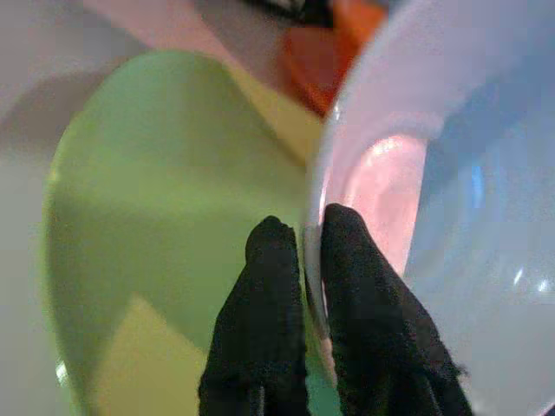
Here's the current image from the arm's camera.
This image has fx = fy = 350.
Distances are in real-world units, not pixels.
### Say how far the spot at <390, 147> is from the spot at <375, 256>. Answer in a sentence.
That's roughly 7.3 centimetres.

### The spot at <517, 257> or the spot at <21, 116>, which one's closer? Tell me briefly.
The spot at <21, 116>, I think.

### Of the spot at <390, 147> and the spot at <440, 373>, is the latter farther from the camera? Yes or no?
no

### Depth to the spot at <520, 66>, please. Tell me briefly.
About 12.3 centimetres from the camera.

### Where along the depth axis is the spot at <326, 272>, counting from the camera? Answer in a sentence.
The camera is 7.7 centimetres from the spot at <326, 272>.

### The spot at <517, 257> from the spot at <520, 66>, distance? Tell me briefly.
About 8.5 centimetres.

